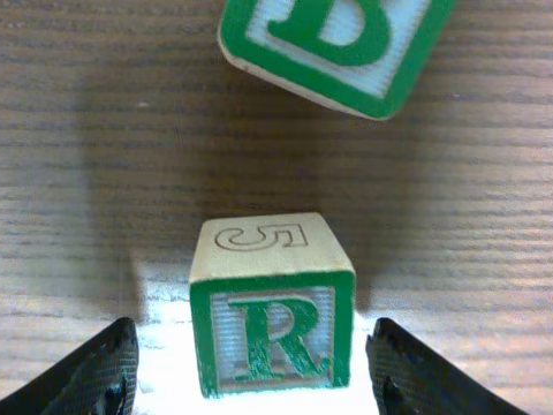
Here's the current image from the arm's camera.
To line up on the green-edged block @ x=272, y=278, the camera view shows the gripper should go up.
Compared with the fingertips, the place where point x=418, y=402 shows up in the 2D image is lower.
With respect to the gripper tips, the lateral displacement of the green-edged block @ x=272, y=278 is 0.5 centimeters to the right.
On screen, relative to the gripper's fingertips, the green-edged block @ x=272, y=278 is higher.
